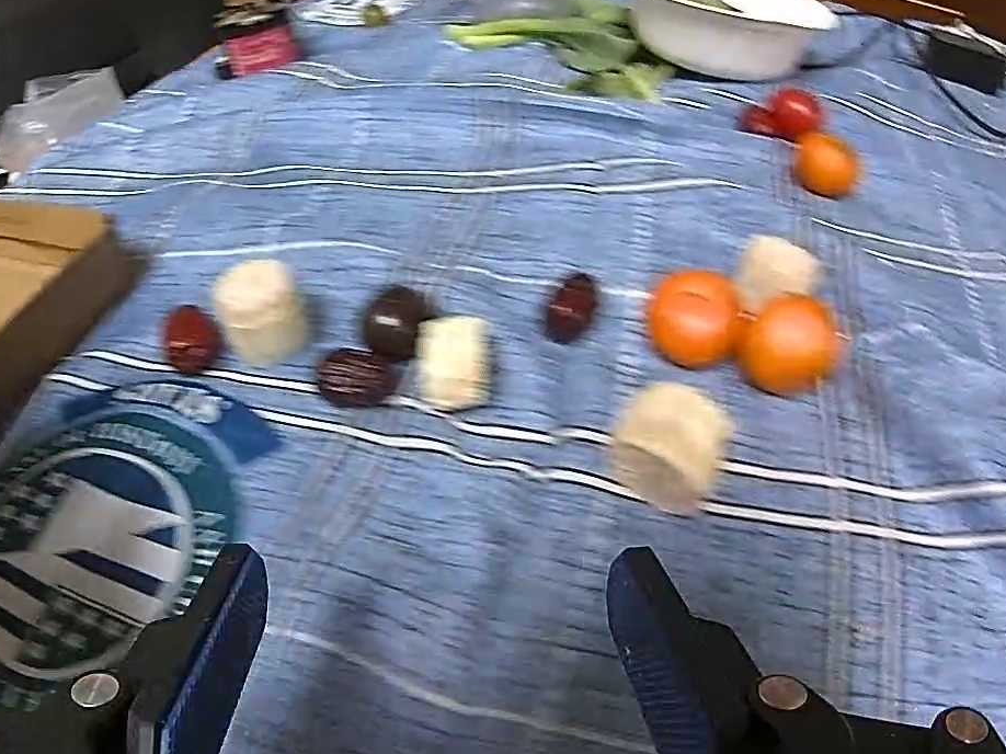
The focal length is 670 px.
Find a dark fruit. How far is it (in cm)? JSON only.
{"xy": [349, 378], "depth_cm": 20.9}
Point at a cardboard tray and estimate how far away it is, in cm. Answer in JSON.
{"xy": [8, 280], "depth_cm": 31.3}
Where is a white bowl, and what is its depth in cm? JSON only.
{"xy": [763, 42], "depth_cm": 32.2}
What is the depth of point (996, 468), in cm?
14.1
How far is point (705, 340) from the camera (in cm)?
19.6
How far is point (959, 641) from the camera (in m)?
0.13
